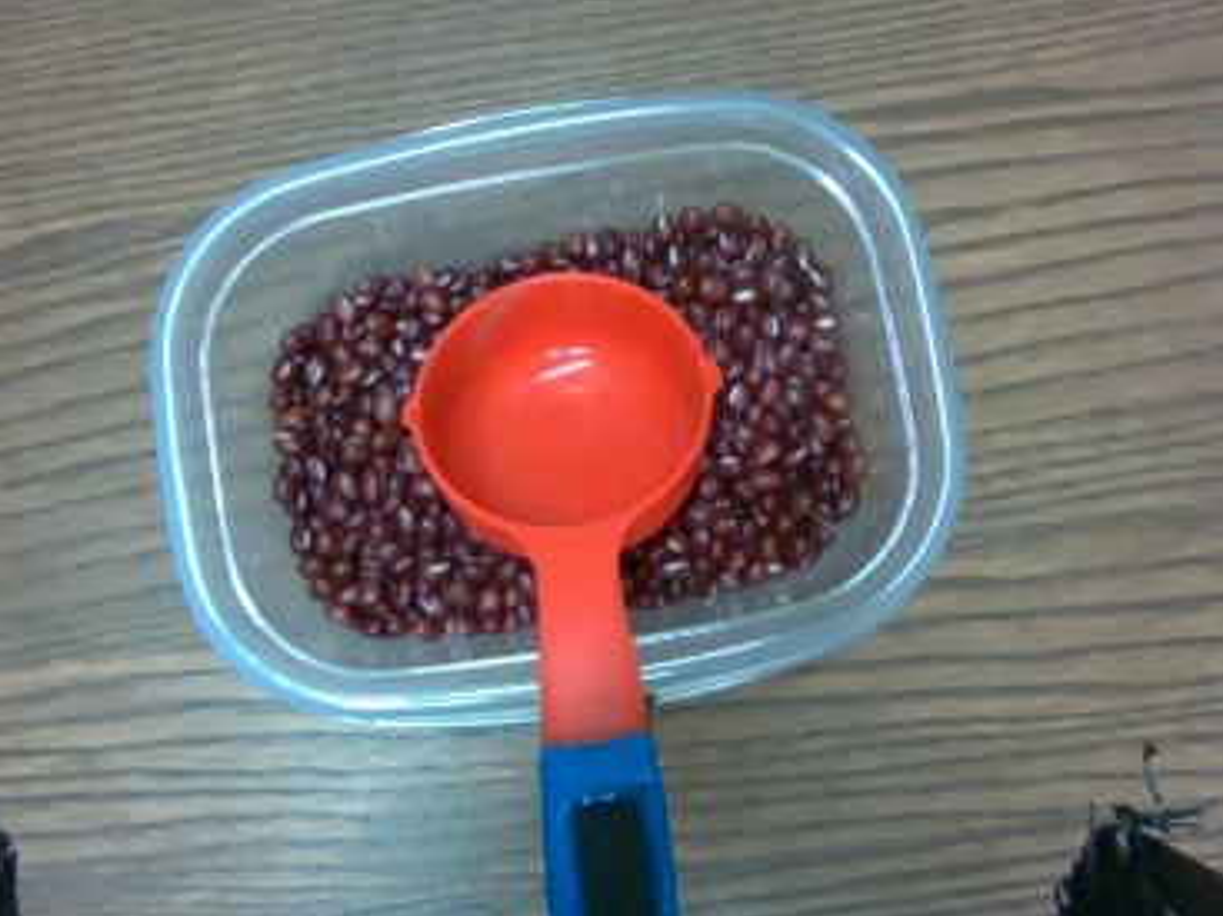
Seen from the camera, the offset of the red plastic scoop at [568, 384] from the bowl at [471, 191] is 0.021 metres right, 0.039 metres down and 0.025 metres forward.
In image terms, the vertical direction the bowl at [471, 191] must move to reach the handle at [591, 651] is down.
